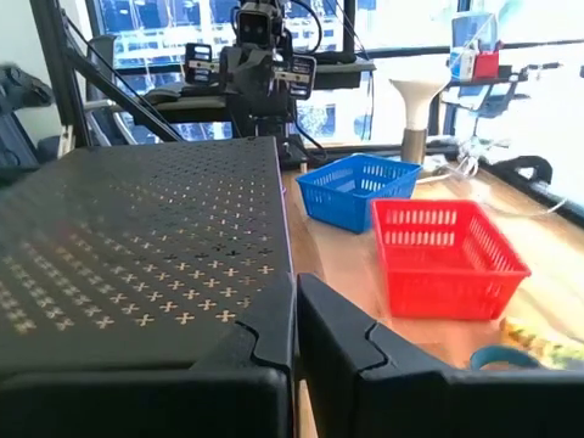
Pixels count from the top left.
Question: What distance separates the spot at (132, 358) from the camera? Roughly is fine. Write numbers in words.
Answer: thirteen centimetres

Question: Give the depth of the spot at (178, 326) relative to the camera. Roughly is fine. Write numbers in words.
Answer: fourteen centimetres

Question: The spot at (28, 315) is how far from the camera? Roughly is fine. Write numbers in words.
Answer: fifteen centimetres

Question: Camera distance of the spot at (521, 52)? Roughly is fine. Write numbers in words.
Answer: two hundred seventy-eight centimetres

